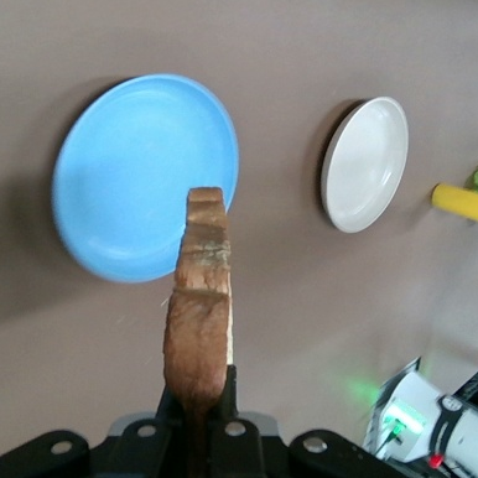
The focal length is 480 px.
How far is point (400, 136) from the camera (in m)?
0.74
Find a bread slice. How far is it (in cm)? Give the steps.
Location: (201, 305)
Edge pixels: (164, 344), (232, 344)
Apparent size = 232 - 164 = 68 px
Actual size ≈ 1.7 cm
Depth = focal length · actual size / apparent size = 480 · 1.7 / 68 = 12.0 cm
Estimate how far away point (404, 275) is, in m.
0.97
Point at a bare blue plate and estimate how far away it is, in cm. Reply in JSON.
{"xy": [134, 169], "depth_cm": 45.4}
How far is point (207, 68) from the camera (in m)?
0.48
